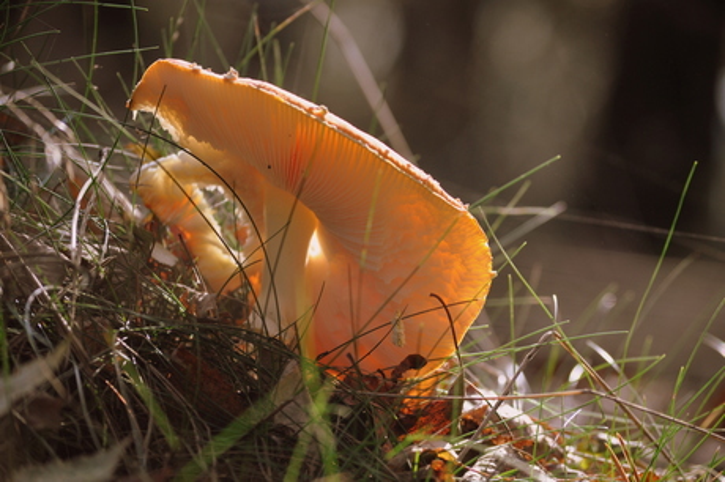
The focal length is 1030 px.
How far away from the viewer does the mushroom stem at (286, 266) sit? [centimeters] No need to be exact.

Maybe 30 centimeters.

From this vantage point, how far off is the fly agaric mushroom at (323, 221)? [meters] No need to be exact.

Approximately 0.29 meters.

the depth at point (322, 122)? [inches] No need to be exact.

The camera is 10 inches from point (322, 122).

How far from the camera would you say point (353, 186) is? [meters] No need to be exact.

It's roughly 0.27 meters from the lens.

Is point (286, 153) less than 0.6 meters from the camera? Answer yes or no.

Yes

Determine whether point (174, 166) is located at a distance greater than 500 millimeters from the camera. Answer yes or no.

No

